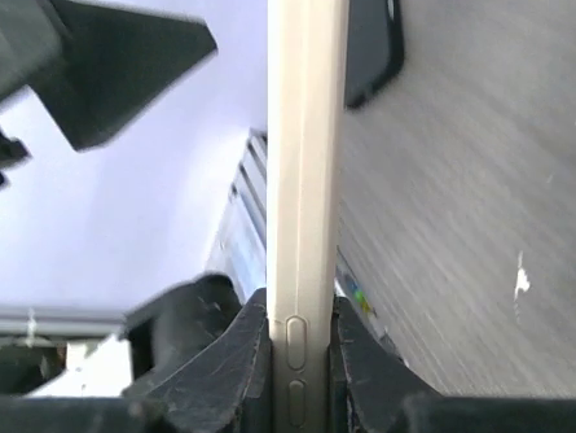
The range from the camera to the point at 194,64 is 22.1 centimeters.
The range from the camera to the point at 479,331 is 30.0 centimeters.
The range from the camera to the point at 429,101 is 36.7 centimeters.
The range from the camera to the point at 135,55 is 22.3 centimeters.
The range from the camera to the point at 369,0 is 42.5 centimeters.
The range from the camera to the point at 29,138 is 57.1 centimeters.
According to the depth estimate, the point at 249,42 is 58.9 centimeters from the camera.
